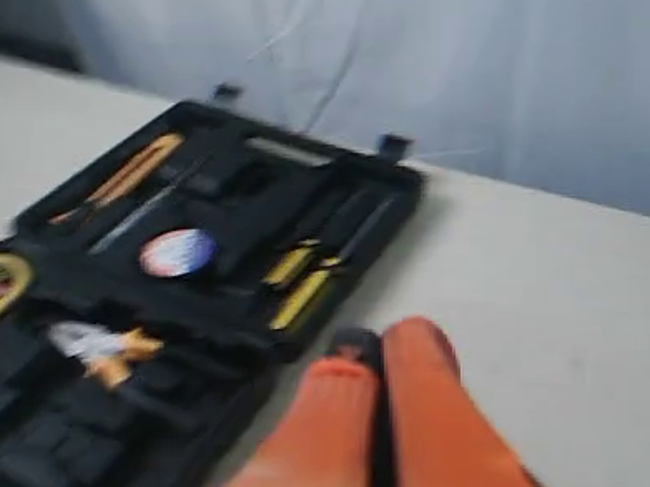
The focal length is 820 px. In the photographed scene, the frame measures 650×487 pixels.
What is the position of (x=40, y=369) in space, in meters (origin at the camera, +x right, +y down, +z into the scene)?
(-0.181, 0.079, 0.554)

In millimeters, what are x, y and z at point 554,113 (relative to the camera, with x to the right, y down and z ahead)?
(209, -117, 727)

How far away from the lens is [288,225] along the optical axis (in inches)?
26.22

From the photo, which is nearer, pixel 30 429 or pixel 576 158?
pixel 30 429

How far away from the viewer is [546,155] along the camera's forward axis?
29.77 inches

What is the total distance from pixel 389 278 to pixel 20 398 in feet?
0.876

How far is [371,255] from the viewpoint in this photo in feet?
2.096

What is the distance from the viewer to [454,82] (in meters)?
0.763

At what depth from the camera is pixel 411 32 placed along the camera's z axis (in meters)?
0.756

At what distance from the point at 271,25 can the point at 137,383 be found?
0.437 meters

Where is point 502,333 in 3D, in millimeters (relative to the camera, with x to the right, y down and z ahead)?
(128, 65, 591)

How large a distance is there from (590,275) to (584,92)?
17.2cm

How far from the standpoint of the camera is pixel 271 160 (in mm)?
739

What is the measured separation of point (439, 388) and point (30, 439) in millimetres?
473

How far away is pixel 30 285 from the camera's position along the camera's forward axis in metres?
0.606

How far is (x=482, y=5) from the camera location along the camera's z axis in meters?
0.701

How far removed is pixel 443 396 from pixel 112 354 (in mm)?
490

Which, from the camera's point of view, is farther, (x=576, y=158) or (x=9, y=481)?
(x=576, y=158)

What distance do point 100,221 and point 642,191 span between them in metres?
0.470

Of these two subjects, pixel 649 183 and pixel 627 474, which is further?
pixel 649 183

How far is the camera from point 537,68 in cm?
70.8
